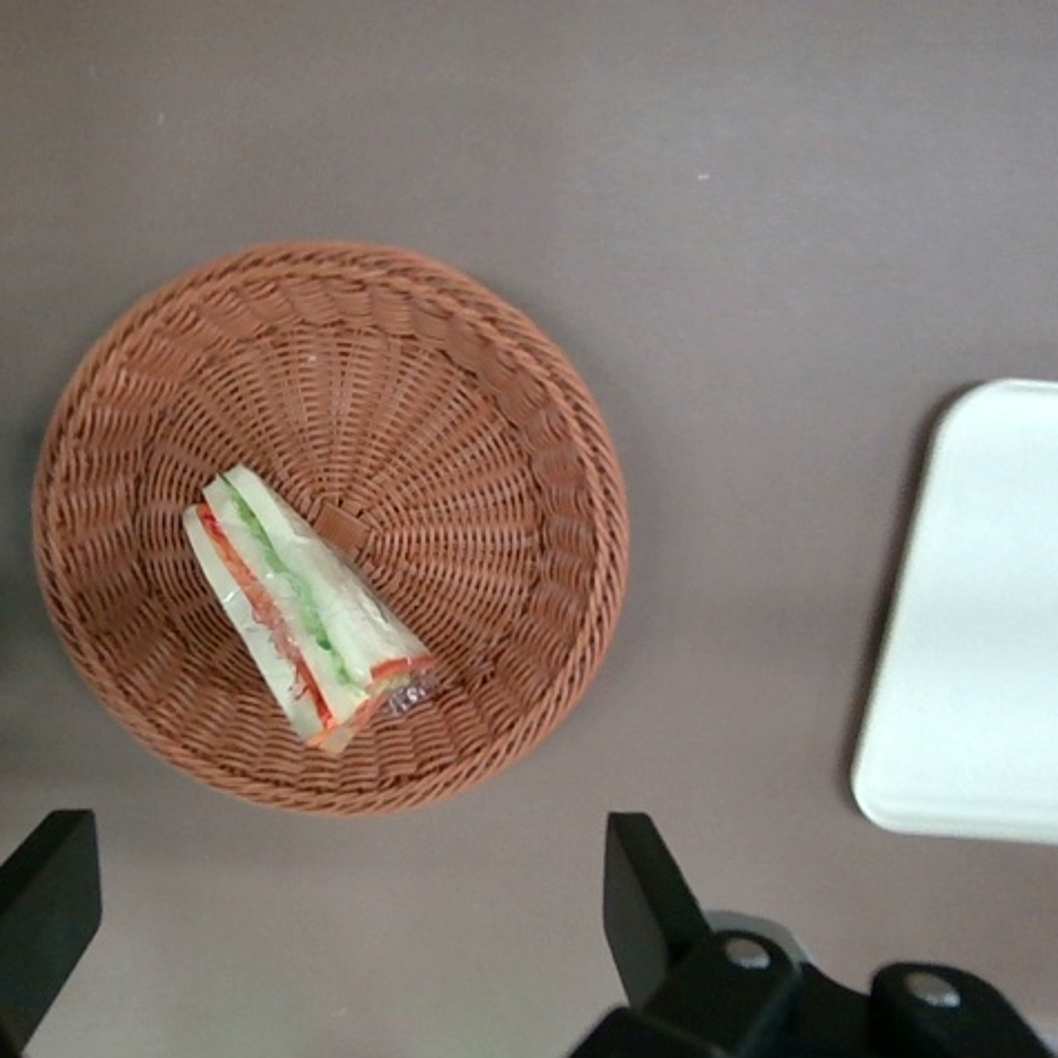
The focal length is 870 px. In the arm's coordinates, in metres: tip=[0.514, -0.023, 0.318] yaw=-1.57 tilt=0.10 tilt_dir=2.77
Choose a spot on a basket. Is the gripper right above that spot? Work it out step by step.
Basket: pixel (395, 399)
Where the gripper would land: (417, 498)
Gap right in the image ≈ -0.010 m
Gap up in the image ≈ 0.051 m
Image right, in the arm's axes = (cos(yaw), sin(yaw)) = (cos(-1.57), sin(-1.57)) = (0.001, -1.000)
Image up, in the arm's axes = (-sin(yaw), cos(yaw)) = (1.000, 0.001)
Move = gap right × image right + gap up × image up = -0.010 × (0.001, -1.000) + 0.051 × (1.000, 0.001) = (0.051, 0.010) m
Target = tip + move = (0.514, -0.023) + (0.051, 0.010) = (0.565, -0.013) m
Length of the move = √(0.051² + 0.010²) = 0.052 m
Lined up (within 0.02 m)? 0.052 ≥ 0.02, so no
